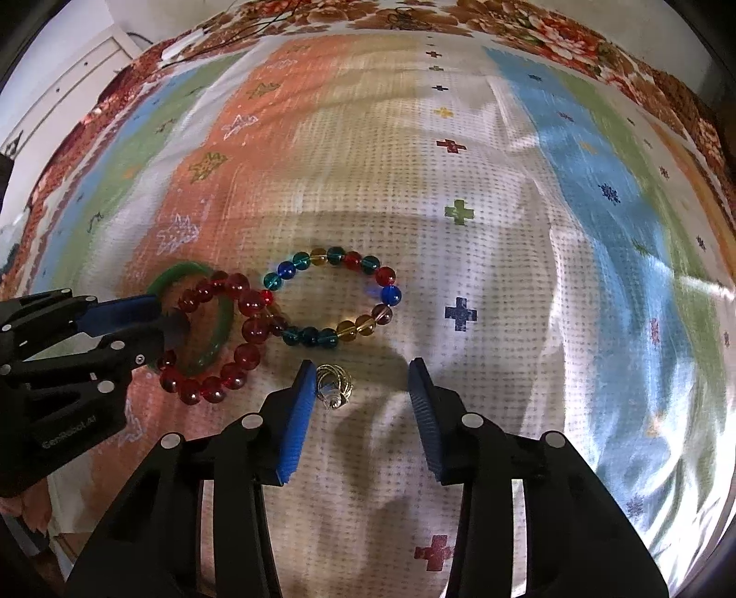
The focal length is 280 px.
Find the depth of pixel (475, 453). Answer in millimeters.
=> 65 mm
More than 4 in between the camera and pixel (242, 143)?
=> Yes
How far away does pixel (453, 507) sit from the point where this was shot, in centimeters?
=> 9.3 cm
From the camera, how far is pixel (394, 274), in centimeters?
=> 13.4 cm
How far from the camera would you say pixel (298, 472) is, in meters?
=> 0.106 m
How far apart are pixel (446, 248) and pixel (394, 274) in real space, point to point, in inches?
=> 1.2 in
